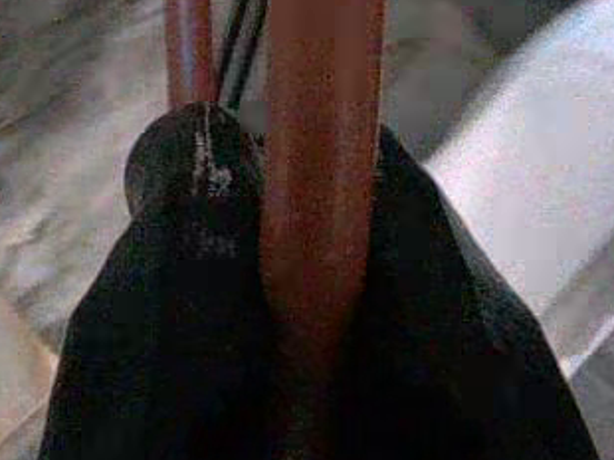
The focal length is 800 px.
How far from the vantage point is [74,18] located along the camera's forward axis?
3.333 ft

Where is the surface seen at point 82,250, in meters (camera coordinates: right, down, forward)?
(-0.244, 0.023, 0.855)

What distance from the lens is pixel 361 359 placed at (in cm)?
6.5

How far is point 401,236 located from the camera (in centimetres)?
6.7

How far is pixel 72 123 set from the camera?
0.932 metres

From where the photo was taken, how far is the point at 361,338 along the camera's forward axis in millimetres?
65

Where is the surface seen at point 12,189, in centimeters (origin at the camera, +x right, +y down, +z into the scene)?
(-33.1, -4.4, 87.2)

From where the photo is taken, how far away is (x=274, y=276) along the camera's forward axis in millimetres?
63

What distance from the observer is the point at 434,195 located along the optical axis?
0.073 metres

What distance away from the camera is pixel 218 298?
0.060 meters

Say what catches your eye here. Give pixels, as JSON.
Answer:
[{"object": "red plastic hanger", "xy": [321, 14]}]
